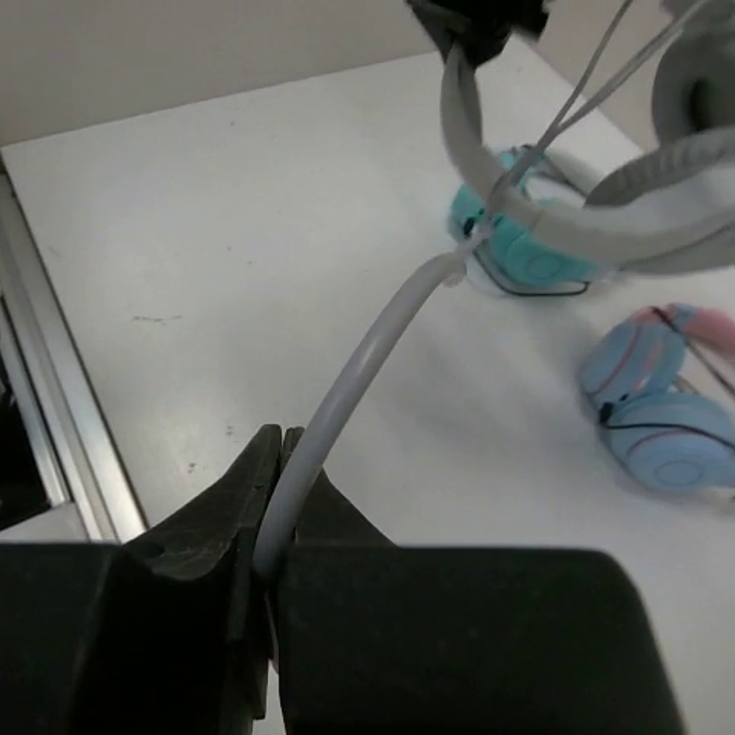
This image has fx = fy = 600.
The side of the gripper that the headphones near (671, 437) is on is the right.
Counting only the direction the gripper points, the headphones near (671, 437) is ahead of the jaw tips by 164 mm.
